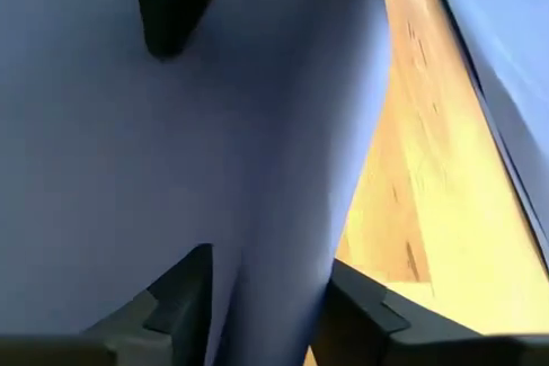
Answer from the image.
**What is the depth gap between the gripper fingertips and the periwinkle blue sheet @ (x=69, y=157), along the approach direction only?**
4.0 cm

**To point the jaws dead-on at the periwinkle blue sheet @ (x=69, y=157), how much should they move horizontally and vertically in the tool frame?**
Left 6.9 cm / up 2.2 cm

